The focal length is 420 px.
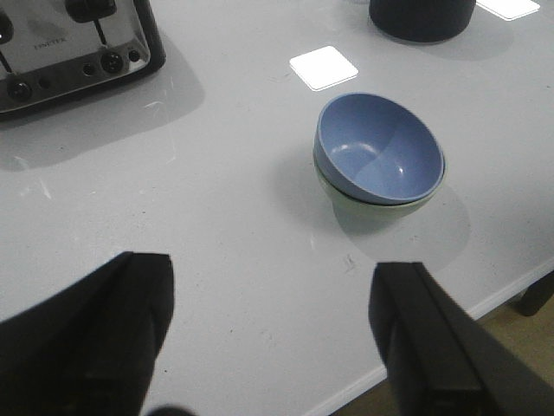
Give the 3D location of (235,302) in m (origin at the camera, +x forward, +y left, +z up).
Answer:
(0.397, 0.040, -0.106)

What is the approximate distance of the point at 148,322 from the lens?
91 millimetres

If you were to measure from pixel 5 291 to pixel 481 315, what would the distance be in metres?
0.446

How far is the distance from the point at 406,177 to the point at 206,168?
0.227 metres

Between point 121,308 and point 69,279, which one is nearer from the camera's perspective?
point 121,308

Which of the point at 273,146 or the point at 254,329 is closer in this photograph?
the point at 254,329

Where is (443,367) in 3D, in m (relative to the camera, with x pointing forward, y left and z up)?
(0.074, -0.029, -0.031)

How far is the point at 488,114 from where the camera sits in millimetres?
552

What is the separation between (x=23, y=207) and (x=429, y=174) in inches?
17.15

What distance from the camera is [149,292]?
0.311ft

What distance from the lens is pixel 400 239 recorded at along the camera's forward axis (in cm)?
43.7

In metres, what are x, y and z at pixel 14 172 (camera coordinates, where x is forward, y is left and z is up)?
(0.505, 0.311, 0.020)

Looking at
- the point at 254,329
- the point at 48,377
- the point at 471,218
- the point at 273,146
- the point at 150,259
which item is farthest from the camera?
the point at 273,146

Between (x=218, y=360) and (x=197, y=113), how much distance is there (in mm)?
321

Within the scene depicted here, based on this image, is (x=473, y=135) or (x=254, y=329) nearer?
(x=254, y=329)

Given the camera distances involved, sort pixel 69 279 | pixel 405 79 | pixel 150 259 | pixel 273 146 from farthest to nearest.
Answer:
1. pixel 405 79
2. pixel 273 146
3. pixel 69 279
4. pixel 150 259

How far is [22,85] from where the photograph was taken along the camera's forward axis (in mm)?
521

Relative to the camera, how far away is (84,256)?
431mm

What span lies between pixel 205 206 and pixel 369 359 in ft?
0.740

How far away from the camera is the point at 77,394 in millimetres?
72

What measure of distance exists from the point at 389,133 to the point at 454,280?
0.169m

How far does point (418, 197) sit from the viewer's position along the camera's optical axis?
394mm

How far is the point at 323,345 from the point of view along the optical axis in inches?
14.64
